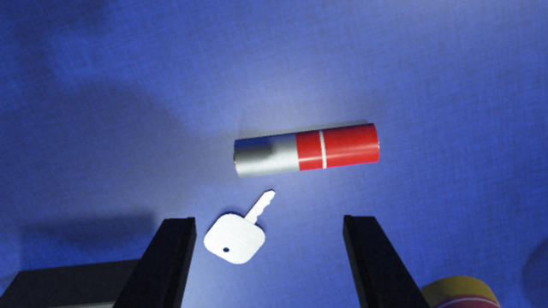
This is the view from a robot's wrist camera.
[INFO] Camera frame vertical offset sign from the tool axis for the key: Down.
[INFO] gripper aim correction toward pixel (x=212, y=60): 25 millimeters to the left, then 24 millimeters up.
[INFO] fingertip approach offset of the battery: 75 millimeters.
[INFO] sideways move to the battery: 17 millimeters to the right.
